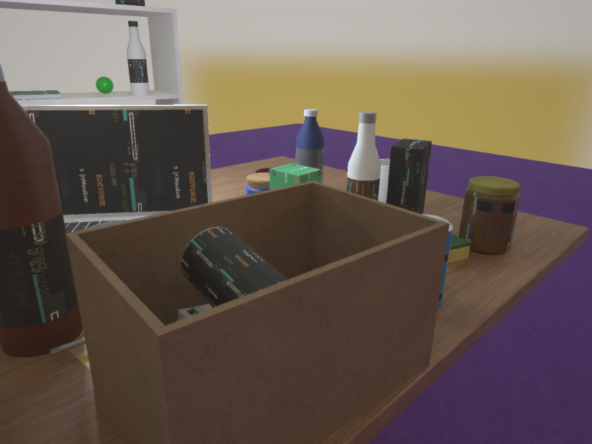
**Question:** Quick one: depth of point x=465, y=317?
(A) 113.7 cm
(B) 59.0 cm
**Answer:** B

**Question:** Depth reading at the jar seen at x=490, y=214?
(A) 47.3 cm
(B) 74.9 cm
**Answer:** B

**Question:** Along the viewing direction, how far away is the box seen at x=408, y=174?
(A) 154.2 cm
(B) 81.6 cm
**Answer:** B

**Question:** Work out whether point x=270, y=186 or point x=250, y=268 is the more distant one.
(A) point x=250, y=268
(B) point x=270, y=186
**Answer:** B

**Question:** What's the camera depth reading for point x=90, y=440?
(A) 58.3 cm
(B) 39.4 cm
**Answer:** B

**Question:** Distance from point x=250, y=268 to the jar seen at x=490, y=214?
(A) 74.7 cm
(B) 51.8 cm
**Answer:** B

